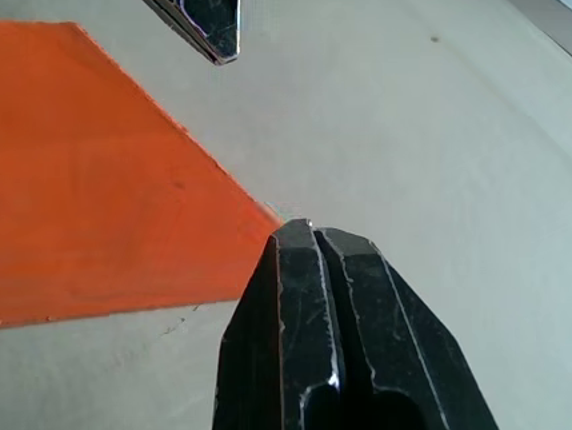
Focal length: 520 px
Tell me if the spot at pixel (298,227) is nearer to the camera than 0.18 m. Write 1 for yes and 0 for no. 1
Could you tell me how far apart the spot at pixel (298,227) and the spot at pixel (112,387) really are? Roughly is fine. 0.06 m
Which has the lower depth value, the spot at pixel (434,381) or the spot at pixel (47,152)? the spot at pixel (434,381)
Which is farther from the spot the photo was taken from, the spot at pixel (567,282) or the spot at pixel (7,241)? the spot at pixel (567,282)
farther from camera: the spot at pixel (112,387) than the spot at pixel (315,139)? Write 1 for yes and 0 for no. 0
